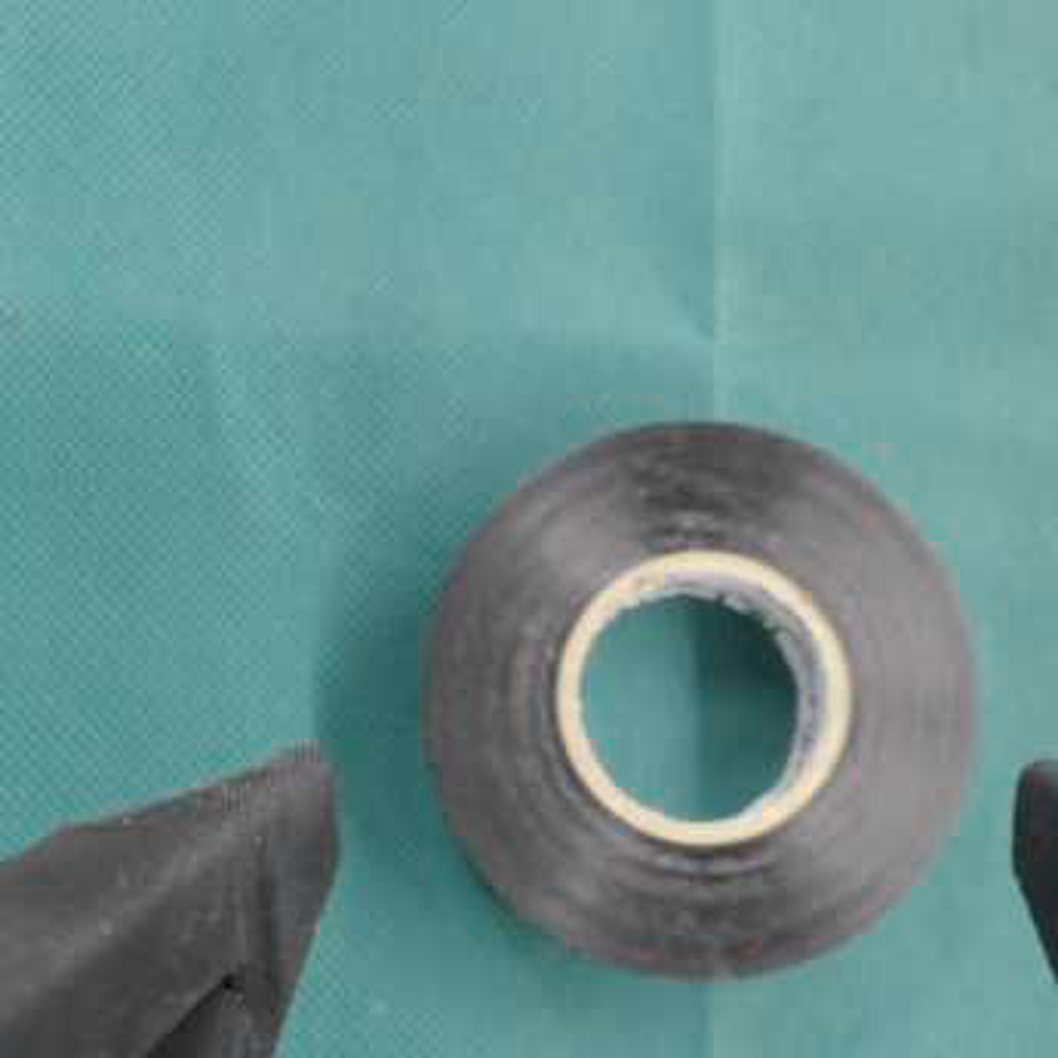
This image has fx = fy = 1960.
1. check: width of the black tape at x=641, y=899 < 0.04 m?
no
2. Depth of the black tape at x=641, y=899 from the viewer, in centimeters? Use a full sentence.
The distance between the lens and the black tape at x=641, y=899 is 24.4 cm.
